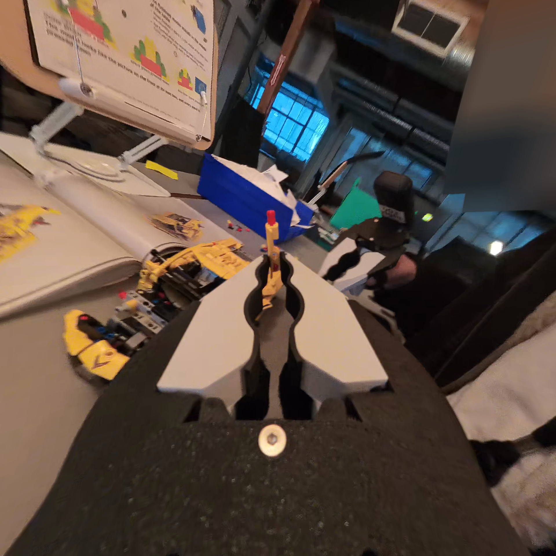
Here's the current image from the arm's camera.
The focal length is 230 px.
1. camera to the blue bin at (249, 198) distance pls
580 millimetres.
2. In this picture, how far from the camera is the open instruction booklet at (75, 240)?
226 millimetres.
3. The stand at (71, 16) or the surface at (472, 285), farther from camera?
The surface at (472, 285).
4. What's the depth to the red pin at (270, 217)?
133 millimetres.
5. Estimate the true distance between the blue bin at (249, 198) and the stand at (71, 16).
371 millimetres.
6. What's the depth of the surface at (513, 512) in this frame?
160 millimetres.
